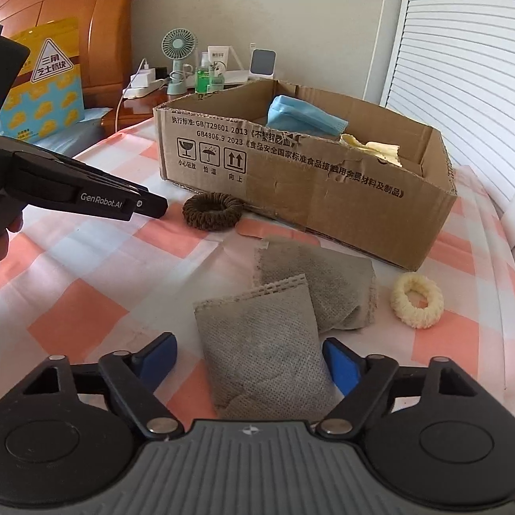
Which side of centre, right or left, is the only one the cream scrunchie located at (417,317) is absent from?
left

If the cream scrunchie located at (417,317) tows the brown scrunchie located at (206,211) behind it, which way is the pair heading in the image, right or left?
right

